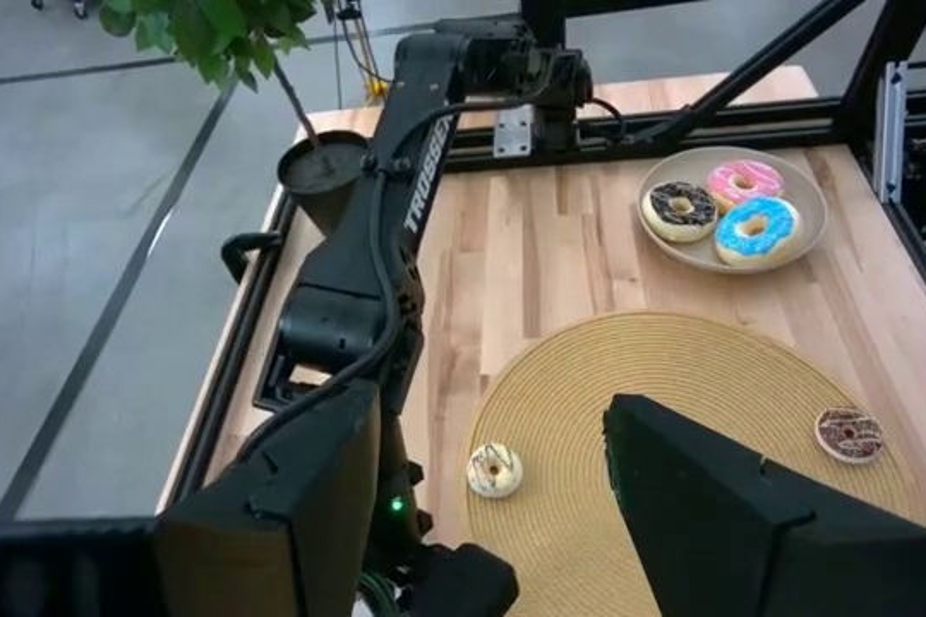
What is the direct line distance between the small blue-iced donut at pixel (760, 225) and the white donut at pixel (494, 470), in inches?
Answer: 14.7 in
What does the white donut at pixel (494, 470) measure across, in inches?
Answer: 1.9 in
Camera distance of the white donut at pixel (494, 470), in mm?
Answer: 501 mm
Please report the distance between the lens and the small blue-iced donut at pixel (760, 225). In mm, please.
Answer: 574 mm
